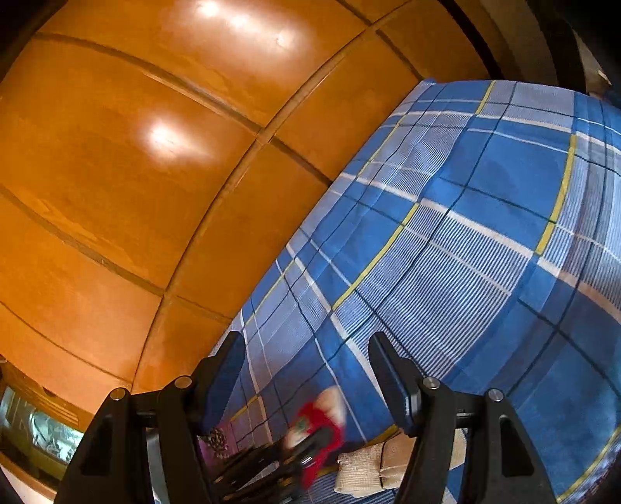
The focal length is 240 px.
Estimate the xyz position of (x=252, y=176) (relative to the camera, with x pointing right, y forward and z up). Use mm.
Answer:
(-97, 414, 177)

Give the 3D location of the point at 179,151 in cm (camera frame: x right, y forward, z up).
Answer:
(-22.4, 34.7, 21.5)

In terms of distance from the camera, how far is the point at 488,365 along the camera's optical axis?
0.125 m

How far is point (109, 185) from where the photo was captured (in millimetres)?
320

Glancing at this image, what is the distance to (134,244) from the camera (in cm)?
38.9

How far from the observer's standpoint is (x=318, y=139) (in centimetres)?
41.4

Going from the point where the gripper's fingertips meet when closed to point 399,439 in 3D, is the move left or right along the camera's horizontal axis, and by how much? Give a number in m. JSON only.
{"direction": "right", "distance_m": 0.069}

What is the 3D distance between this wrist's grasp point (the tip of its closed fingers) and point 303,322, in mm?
195

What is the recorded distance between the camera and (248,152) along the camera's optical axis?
390 millimetres

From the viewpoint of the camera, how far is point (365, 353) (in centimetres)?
22.5

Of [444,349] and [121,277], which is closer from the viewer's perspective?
[444,349]

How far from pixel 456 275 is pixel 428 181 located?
13.3 centimetres

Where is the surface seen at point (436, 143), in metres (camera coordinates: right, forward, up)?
(0.183, 0.260, 0.178)

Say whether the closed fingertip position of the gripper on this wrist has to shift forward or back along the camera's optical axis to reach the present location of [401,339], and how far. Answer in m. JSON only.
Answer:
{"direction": "forward", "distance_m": 0.070}

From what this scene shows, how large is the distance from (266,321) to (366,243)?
0.213 m

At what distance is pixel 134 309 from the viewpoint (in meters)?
0.447

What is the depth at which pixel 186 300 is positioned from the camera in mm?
483

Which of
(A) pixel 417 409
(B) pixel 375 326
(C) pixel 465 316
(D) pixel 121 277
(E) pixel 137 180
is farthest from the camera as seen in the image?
(D) pixel 121 277

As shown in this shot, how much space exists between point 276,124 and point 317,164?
114 millimetres

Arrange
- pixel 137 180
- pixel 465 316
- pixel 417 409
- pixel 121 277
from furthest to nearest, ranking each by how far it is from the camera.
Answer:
pixel 121 277 > pixel 137 180 > pixel 465 316 > pixel 417 409

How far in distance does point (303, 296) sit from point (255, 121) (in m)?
0.321

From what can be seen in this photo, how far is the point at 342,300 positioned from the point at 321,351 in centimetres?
6.6

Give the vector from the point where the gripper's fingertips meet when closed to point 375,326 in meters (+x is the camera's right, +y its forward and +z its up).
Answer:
(0.071, 0.102, -0.020)

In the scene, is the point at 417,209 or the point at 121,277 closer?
the point at 417,209

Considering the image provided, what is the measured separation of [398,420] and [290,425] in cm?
23.1

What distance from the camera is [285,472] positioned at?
13.4cm

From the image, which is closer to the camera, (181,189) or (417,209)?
(417,209)
